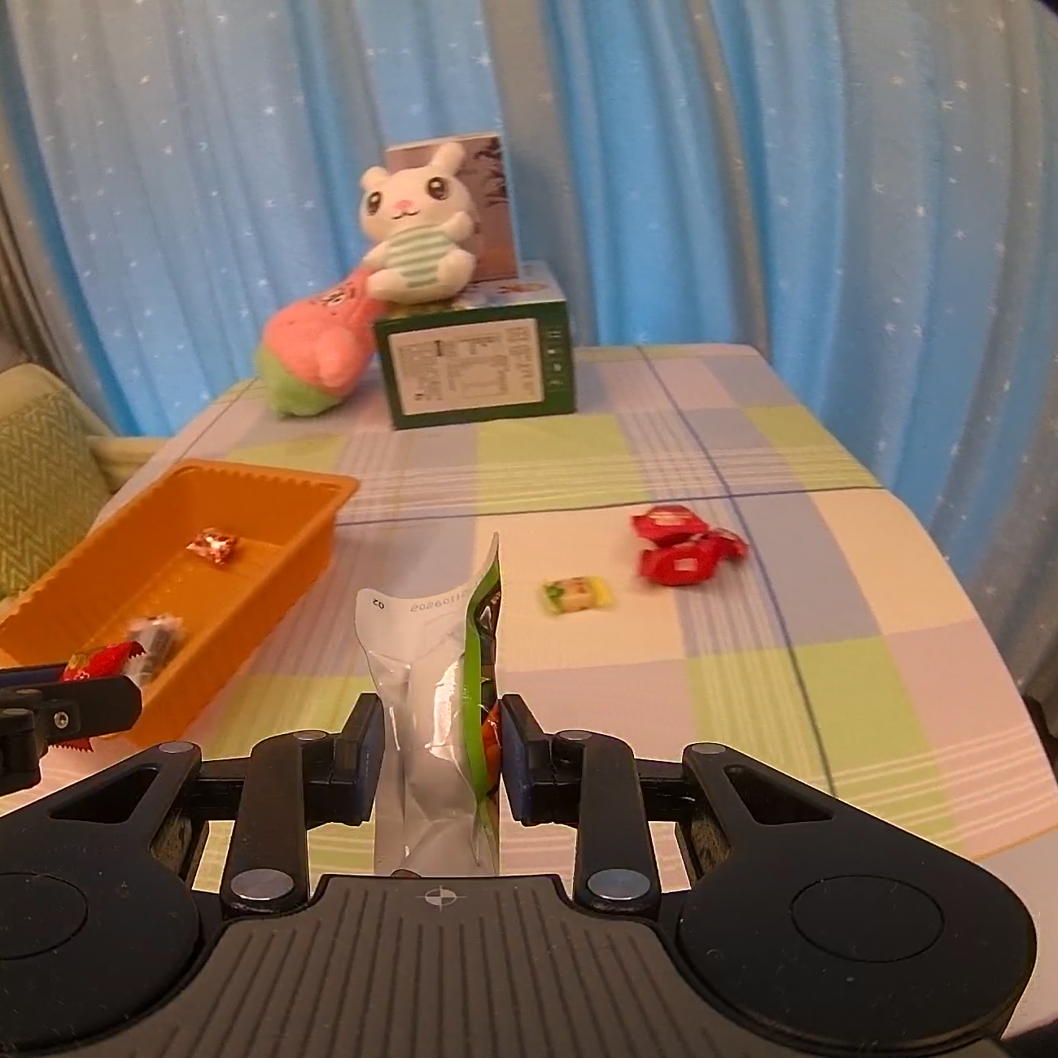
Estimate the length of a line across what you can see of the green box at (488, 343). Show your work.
Real size ≈ 20.1 cm
Edge pixels: (379, 354), (570, 335)
Size in the image = √((570 - 379)² + (354 - 335)²) = 192 px
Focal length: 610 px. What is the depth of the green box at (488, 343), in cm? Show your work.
Distance from the camera = focal length · real size / size in the image = 610 · 20.1 / 192 = 63.9 cm
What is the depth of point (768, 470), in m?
0.499
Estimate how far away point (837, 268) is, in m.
0.686
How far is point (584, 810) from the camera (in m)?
0.074
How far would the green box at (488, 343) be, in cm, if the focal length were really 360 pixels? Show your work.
Distance from the camera = focal length · real size / size in the image = 360 · 20.1 / 192 = 37.7 cm
